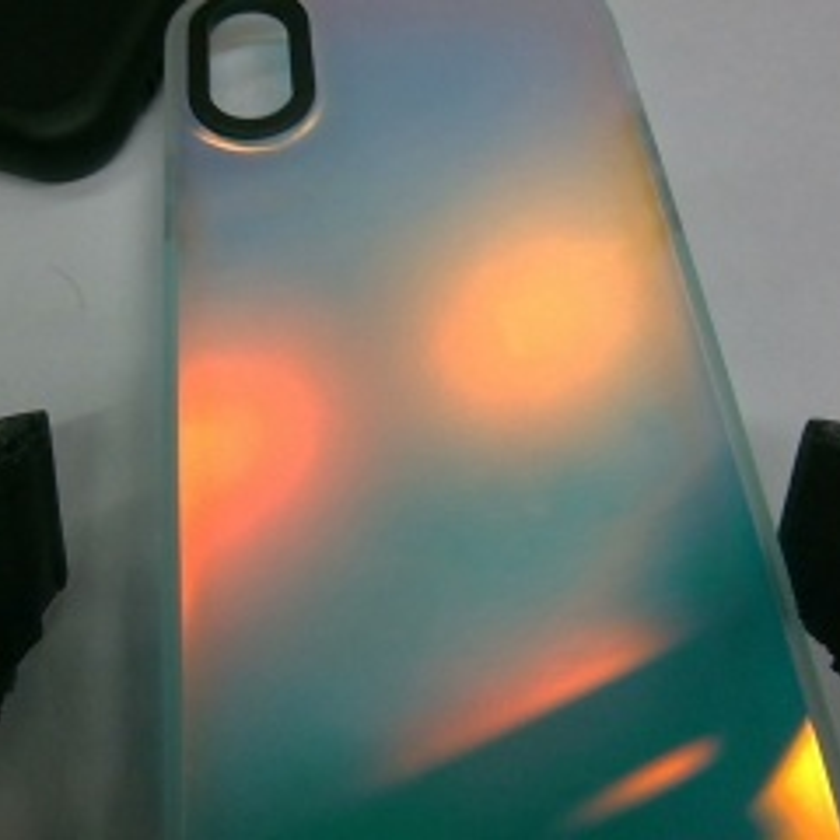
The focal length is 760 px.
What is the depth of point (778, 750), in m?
0.079
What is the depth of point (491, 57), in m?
0.126
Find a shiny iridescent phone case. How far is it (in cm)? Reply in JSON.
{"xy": [488, 635], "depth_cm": 8.3}
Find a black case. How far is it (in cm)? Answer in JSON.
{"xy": [8, 82], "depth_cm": 11.6}
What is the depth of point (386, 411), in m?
0.104
